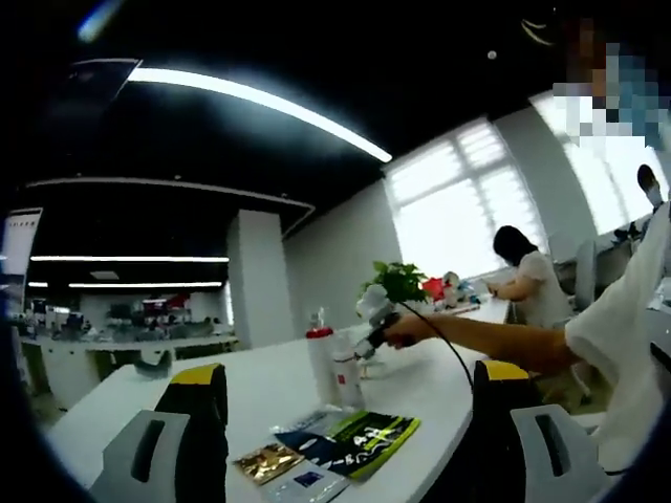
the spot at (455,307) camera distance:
1.18 m
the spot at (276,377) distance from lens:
0.46 m
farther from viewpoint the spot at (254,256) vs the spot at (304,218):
The spot at (304,218)
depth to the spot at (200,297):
4.64 m
